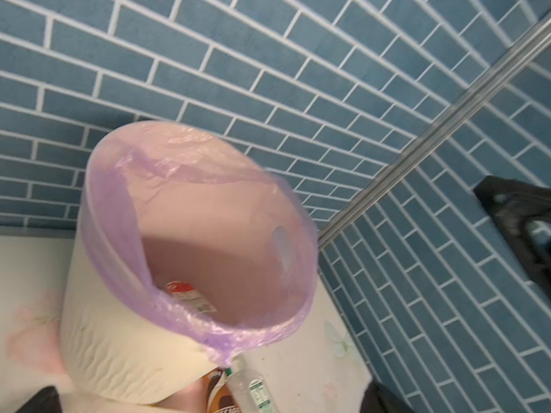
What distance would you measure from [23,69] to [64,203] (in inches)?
9.23

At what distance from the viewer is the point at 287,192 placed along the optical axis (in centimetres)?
41.6

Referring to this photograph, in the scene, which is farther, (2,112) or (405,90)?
(405,90)

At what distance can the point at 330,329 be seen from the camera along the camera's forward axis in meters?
0.793

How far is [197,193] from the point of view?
447 mm

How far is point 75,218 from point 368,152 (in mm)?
650

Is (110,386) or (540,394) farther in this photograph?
(540,394)

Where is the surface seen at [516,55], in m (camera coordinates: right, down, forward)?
(0.438, -0.264, 0.711)

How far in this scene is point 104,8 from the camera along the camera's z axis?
0.321m

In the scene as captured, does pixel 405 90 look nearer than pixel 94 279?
No

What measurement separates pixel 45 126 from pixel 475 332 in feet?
2.832

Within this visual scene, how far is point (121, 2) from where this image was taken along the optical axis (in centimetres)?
32.7

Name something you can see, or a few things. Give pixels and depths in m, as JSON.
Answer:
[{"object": "bin", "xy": [115, 348], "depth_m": 0.268}]

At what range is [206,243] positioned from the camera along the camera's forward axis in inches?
19.58

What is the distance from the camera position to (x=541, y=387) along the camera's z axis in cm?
64.4

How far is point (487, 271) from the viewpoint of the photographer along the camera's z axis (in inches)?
28.20

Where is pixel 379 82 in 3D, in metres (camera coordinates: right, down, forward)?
(0.176, -0.207, 0.617)

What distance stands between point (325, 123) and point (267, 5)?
0.862 ft
